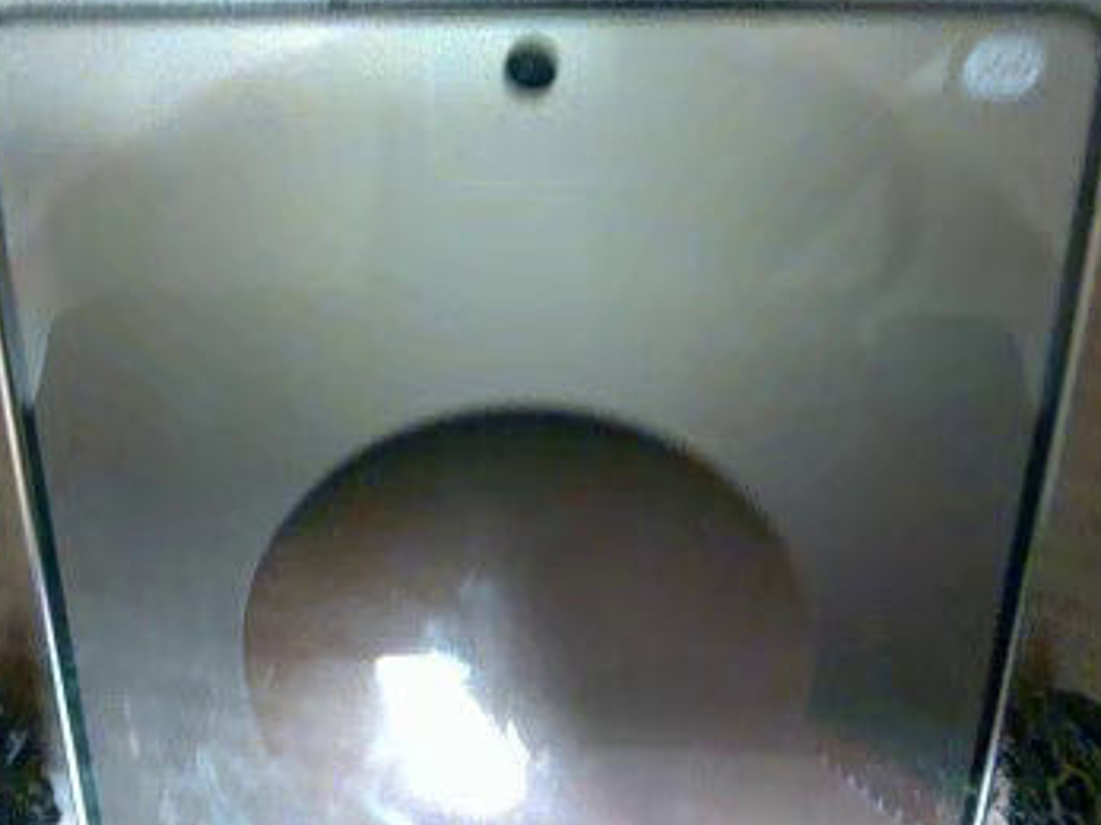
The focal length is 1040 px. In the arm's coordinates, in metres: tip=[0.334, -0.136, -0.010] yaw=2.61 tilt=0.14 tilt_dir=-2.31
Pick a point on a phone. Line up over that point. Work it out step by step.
Phone: pixel (534, 461)
Going straight down, the gripper lands at: (483, 762)
Offset right in the picture ≈ 0.004 m
Offset up in the picture ≈ 0.031 m
Picture right, in the arm's axes = (cos(yaw), sin(yaw)) = (cos(2.61), sin(2.61)) = (-0.862, 0.507)
Picture up, in the arm's axes = (-sin(yaw), cos(yaw)) = (-0.507, -0.862)
Move = offset right · picture right + offset up · picture up = 0.004 · (-0.862, 0.507) + 0.031 · (-0.507, -0.862) = (-0.019, -0.025) m
New position = tip + move = (0.334, -0.136) + (-0.019, -0.025) = (0.315, -0.161) m
Length of the move = √((-0.019)² + (-0.025)²) = 0.031 m
Lined up before moving (within 0.02 m)? 0.031 ≥ 0.02, so no
